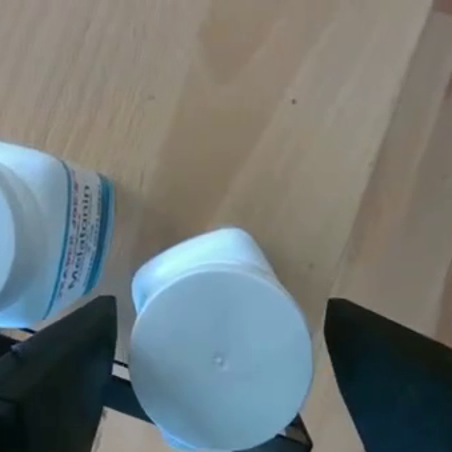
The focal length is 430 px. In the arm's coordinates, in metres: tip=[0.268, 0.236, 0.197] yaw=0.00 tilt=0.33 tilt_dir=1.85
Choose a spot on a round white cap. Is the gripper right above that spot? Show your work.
Round white cap: at (219, 354)
Going straight down, the gripper lands at: (230, 319)
Gap right in the picture ≈ -0.002 m
Gap up in the picture ≈ -0.002 m
Picture right, in the arm's axes = (cos(yaw), sin(yaw)) = (cos(0.00), sin(0.00)) = (1.000, 0.000)
Picture up, in the arm's axes = (-sin(yaw), cos(yaw)) = (0.000, 1.000)
Move = gap right × picture right + gap up × picture up = -0.002 × (1.000, 0.000) + (-0.002) × (0.000, 1.000) = (-0.002, -0.002) m
Target = tip + move = (0.268, 0.236) + (-0.002, -0.002) = (0.266, 0.234) m
Distance to move = √((-0.002)² + (-0.002)²) = 0.003 m
Lined up (within 0.02 m)? 0.003 < 0.02, so yes
